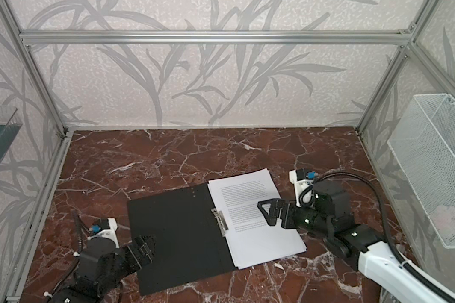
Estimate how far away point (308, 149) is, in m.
1.173
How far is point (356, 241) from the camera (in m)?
0.586
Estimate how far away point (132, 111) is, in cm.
121.8
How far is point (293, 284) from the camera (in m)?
0.863
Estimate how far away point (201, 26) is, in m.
0.961
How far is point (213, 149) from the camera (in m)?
1.176
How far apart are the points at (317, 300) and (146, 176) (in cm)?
64.5
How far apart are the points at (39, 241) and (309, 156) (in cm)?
94.6
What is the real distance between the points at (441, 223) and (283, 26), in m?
0.676
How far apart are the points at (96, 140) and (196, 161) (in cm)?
39.2
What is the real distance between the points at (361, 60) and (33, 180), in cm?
118.8
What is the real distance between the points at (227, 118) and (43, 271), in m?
0.811
